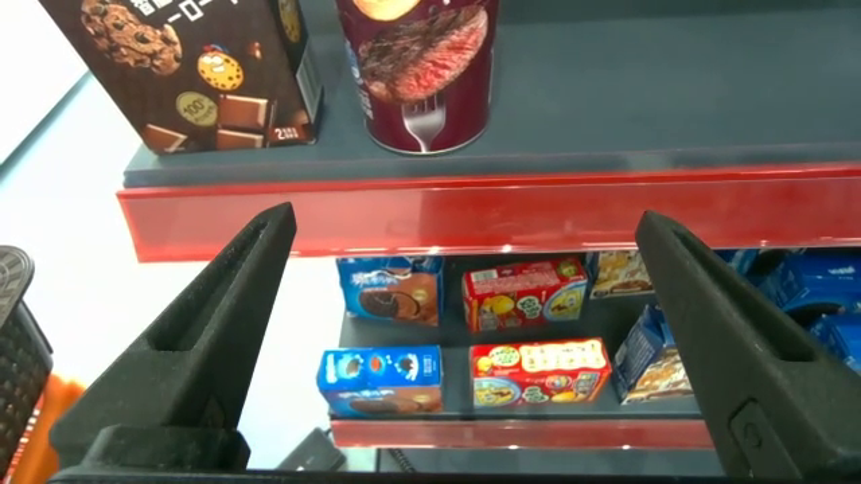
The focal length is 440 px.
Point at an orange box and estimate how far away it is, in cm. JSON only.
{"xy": [554, 371], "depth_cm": 47.7}
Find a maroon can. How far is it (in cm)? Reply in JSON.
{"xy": [420, 41], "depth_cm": 17.1}
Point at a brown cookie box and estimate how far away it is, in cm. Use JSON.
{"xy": [202, 65], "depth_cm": 18.8}
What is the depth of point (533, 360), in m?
0.48
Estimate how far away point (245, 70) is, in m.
0.19
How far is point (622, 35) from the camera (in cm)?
26.9
